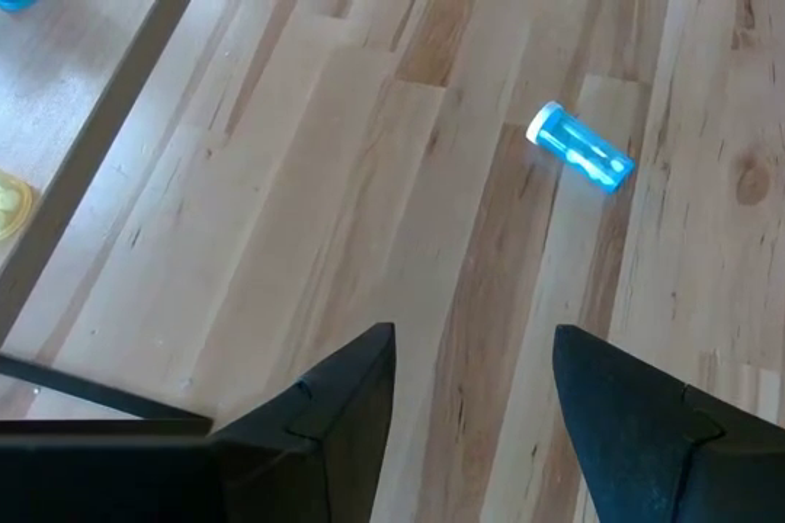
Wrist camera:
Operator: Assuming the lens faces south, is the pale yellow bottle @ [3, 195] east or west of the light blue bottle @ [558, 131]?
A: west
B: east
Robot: B: east
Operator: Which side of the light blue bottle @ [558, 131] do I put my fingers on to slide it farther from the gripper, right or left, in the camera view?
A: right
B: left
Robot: B: left
